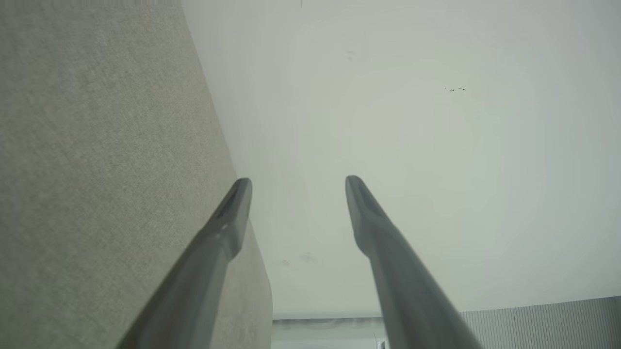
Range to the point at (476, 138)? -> 64.7 centimeters
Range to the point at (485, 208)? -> 80.5 centimeters
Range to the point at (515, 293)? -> 98.1 centimeters
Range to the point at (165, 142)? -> 22.7 centimeters
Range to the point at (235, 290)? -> 36.5 centimeters
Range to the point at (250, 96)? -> 55.3 centimeters
